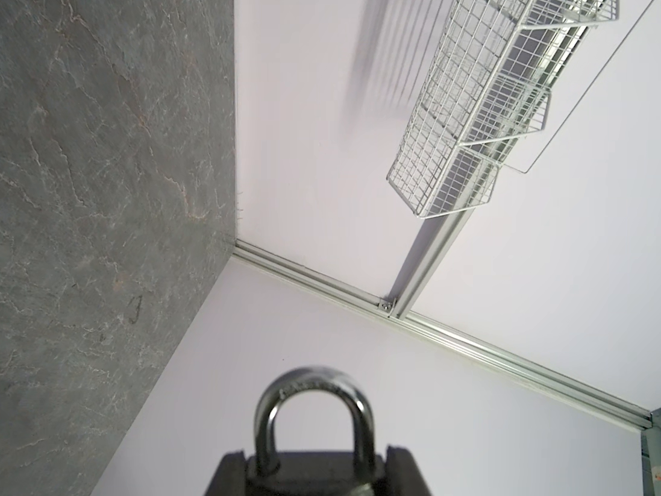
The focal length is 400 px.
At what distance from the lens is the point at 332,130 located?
0.649 metres

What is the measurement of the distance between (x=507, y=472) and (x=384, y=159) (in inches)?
23.95

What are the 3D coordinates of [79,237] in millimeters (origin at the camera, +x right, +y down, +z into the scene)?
(-238, -9, 371)

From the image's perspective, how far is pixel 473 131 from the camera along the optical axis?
0.551 meters

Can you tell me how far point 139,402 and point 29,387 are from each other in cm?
31.9

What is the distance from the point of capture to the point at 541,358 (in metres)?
0.876

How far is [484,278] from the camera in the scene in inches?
29.66

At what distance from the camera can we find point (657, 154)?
50.5 centimetres

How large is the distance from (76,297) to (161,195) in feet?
0.497

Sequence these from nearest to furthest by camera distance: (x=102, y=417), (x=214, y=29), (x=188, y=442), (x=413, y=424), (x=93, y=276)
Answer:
(x=93, y=276) → (x=214, y=29) → (x=102, y=417) → (x=188, y=442) → (x=413, y=424)

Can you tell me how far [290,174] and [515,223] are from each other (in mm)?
381

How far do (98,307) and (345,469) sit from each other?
1.459 feet

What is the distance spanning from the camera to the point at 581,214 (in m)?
0.596

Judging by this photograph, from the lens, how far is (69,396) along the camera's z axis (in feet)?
1.469

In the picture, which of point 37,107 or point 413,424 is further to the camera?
point 413,424

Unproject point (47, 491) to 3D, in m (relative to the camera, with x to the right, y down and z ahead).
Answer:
(-0.343, 0.274, 0.471)

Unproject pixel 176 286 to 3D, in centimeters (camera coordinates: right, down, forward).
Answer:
(-25.1, 5.8, 64.5)

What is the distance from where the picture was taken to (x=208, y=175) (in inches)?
23.91

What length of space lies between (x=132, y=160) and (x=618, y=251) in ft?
2.194

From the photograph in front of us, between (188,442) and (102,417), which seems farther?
(188,442)

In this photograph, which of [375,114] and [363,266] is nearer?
[375,114]

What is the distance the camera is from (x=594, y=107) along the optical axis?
48.5 centimetres

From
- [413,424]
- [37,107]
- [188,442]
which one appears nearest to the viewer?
[37,107]
